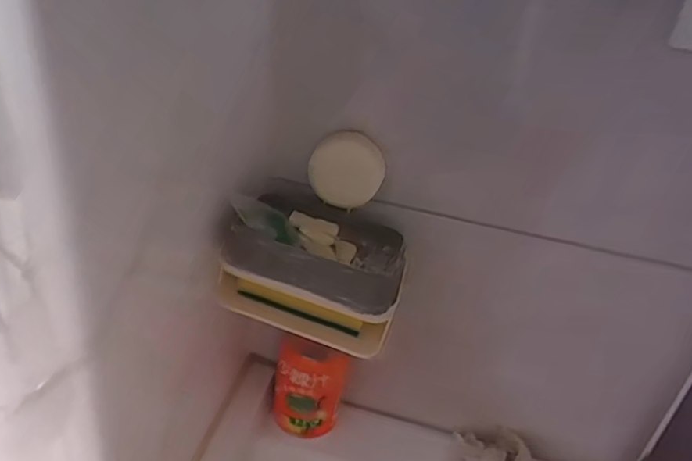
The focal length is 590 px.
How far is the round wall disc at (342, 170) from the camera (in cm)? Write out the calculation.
Opposite edges: (347, 130), (347, 209)
True span ≈ 5.9 cm
Apparent span = 209 − 130 = 79 px
Depth = focal length × true span ÷ apparent span = 590 × 5.9 ÷ 79 = 44.1 cm
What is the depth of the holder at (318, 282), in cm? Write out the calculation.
Opposite edges: (219, 227), (401, 295)
True span ≈ 14.6 cm
Apparent span = √((401 − 219)² + (295 − 227)²) = 194 px
Depth = focal length × true span ÷ apparent span = 590 × 14.6 ÷ 194 = 44.4 cm
